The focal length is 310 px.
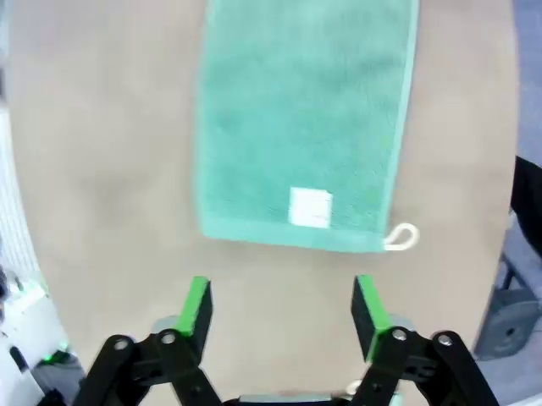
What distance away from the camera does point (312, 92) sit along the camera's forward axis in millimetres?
245

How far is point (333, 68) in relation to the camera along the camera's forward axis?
0.775ft

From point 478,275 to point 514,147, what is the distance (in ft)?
0.466

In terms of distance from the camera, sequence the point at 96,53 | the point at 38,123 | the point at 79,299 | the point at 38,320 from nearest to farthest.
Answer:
the point at 96,53, the point at 38,123, the point at 79,299, the point at 38,320

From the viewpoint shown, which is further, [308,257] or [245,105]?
[308,257]

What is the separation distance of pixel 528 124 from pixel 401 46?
4.112 ft

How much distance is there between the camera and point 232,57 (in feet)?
0.795

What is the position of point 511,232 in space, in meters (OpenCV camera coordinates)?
(1.106, 0.102, 1.111)

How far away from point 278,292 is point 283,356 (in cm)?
9.4

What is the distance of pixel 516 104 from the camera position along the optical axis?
220 mm

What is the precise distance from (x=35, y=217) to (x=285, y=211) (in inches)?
13.13

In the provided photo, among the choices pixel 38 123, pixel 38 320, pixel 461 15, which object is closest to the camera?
pixel 461 15

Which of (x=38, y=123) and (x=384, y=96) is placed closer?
(x=384, y=96)

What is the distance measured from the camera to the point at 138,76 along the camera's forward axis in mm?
257

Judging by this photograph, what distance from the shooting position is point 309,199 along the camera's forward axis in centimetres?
27.3

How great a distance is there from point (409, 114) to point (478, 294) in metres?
0.218

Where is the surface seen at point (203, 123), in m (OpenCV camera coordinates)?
(-0.062, -0.078, 0.264)

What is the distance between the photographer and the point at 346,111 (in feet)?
0.807

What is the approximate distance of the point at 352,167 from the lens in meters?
0.261

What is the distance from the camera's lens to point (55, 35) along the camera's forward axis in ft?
0.818

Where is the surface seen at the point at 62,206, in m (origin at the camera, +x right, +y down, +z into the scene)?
(-0.257, -0.004, 0.315)

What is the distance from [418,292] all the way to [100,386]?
0.998ft

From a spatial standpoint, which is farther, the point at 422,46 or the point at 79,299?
the point at 79,299
